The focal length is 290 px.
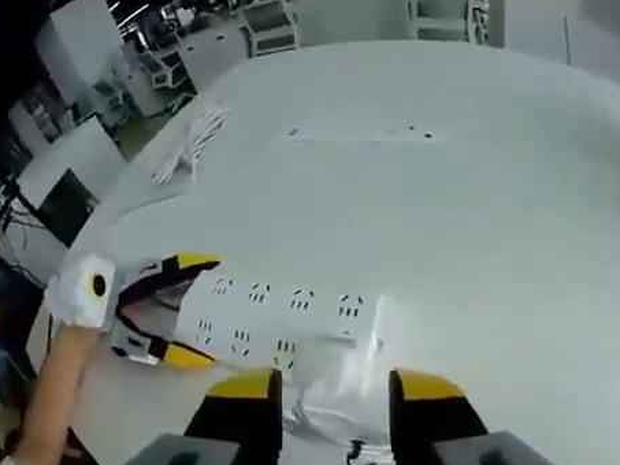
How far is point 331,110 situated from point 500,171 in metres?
0.318

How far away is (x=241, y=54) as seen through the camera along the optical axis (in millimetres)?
2139

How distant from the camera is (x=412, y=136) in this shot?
15.76 inches

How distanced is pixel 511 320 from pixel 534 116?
401 millimetres

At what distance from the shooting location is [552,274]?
218 millimetres

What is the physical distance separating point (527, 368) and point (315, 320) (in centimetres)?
19.6

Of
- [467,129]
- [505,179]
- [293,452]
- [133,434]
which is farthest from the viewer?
[467,129]

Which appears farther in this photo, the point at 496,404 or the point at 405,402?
the point at 496,404

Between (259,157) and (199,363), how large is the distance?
0.329 metres

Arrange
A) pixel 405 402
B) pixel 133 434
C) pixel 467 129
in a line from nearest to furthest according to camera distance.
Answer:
1. pixel 405 402
2. pixel 133 434
3. pixel 467 129

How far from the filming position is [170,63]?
2.429 meters

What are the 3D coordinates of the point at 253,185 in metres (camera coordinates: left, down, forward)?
(0.083, -0.070, 0.419)

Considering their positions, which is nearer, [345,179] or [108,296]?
[108,296]

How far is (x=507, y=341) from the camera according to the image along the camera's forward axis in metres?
0.198

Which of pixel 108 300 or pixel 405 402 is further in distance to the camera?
pixel 108 300

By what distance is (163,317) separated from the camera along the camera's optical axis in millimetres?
315

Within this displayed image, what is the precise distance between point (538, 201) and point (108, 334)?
21.31 inches

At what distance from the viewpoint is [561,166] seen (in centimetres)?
29.5

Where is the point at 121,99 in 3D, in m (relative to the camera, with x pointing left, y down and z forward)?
(2.536, -1.783, 2.933)

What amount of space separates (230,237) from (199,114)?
1.117 feet

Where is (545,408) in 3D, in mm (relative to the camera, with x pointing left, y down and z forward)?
(-196, 148, 148)

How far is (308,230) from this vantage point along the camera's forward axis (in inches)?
13.29

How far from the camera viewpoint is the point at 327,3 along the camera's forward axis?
90.8 centimetres
